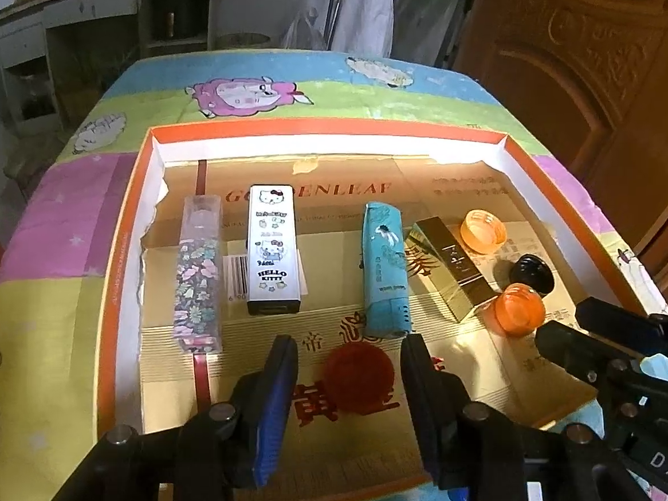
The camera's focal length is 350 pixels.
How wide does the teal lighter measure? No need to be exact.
2 cm.
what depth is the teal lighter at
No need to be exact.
19 cm.
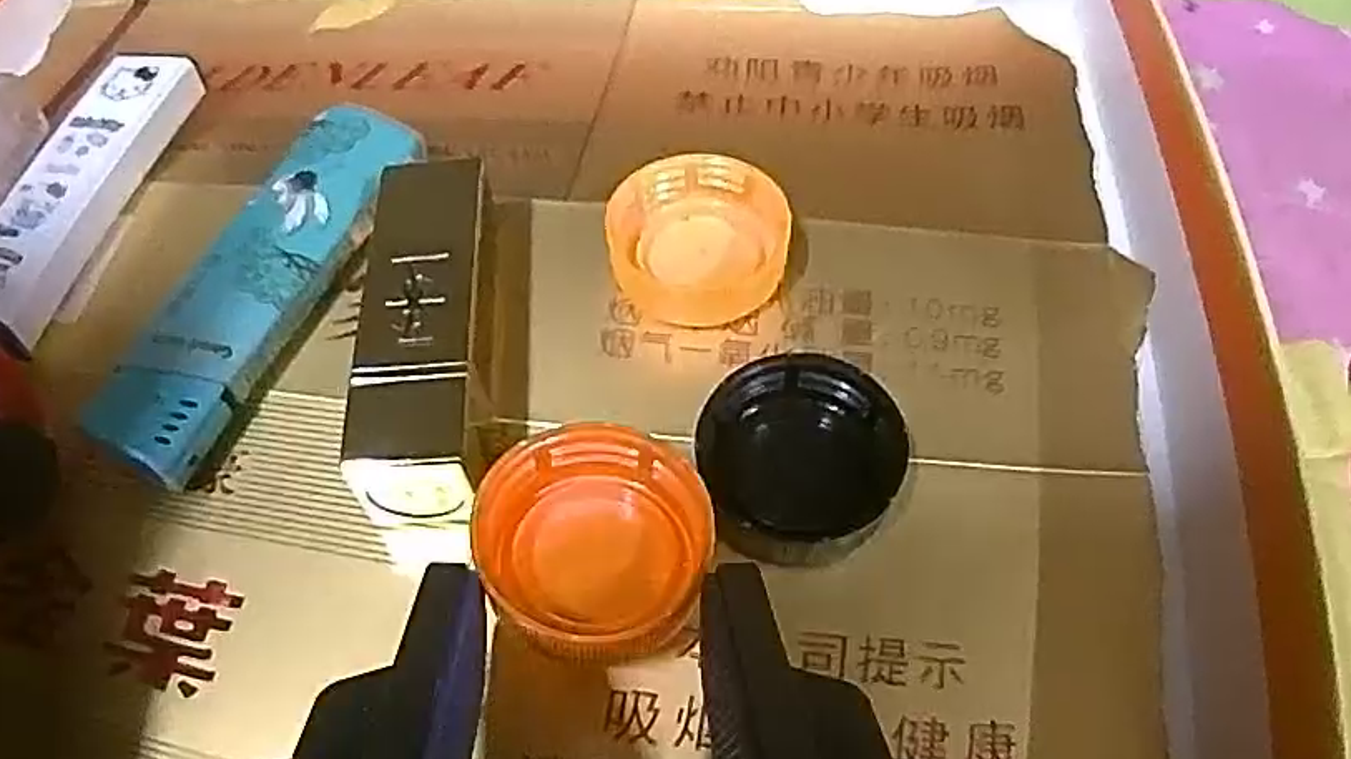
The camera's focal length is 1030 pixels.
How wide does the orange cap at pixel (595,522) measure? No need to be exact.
3 cm.
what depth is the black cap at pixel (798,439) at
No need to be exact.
14 cm.
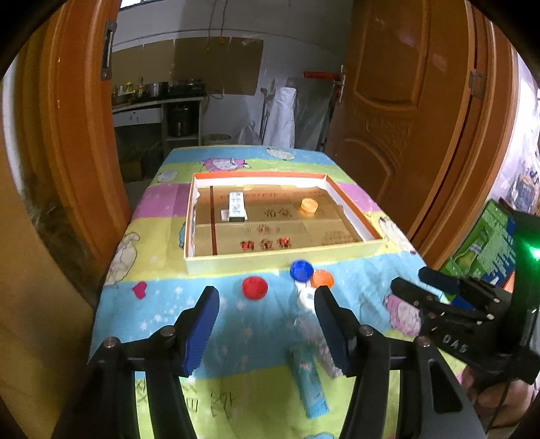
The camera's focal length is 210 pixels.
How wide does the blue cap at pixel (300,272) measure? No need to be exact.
3 cm.
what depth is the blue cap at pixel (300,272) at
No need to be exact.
26 cm.
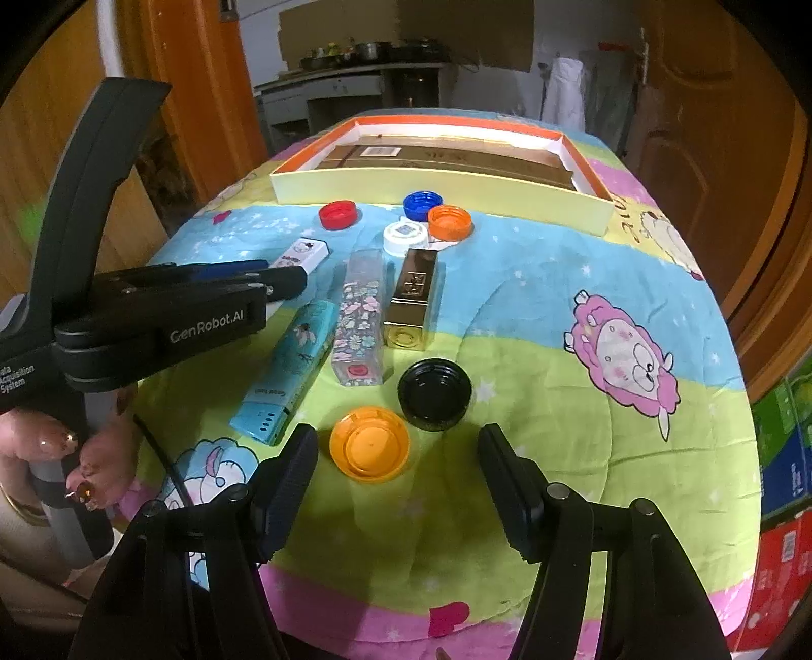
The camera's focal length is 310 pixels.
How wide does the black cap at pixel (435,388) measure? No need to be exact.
3 cm.
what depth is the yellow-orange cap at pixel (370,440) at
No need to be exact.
12 cm.
